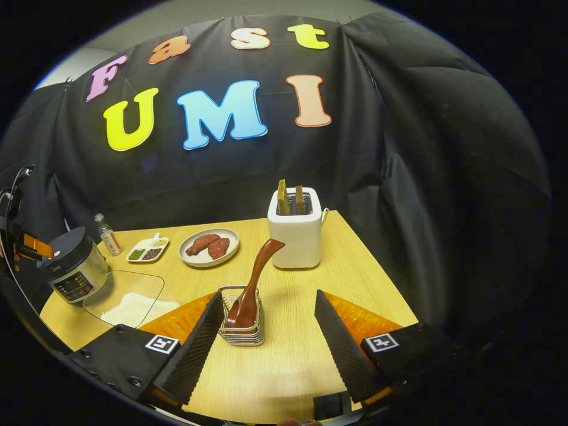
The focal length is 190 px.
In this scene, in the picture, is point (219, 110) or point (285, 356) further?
point (219, 110)

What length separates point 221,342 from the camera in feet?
0.840

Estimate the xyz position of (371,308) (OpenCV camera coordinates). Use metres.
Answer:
(0.183, 0.217, 0.308)

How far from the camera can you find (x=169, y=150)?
0.653 m

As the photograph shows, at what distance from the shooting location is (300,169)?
0.810m

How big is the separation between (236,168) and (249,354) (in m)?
0.720

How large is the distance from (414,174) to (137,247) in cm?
116.1

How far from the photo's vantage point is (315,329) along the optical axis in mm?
282

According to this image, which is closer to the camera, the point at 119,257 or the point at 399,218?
the point at 119,257

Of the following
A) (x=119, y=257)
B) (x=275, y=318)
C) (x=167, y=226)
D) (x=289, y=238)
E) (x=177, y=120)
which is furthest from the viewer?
(x=167, y=226)

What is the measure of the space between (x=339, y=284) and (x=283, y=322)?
0.161 m

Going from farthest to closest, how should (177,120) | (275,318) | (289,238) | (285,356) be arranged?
(177,120) → (289,238) → (275,318) → (285,356)

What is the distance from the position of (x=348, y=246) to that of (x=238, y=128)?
0.640 m

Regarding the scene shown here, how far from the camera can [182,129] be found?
2.069 feet

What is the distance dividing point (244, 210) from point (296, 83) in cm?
70.6

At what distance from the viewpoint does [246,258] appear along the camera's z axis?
0.515 metres

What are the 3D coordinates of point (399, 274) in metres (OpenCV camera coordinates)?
(0.525, 0.305, 0.696)

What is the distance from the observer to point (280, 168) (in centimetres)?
78.8

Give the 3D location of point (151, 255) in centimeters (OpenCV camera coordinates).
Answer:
(-45.1, 16.4, 51.6)

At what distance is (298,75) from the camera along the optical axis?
2.071 ft

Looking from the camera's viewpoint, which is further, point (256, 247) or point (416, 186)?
point (416, 186)

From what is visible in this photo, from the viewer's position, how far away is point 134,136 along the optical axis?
1.832 feet

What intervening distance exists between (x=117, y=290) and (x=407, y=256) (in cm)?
106.3
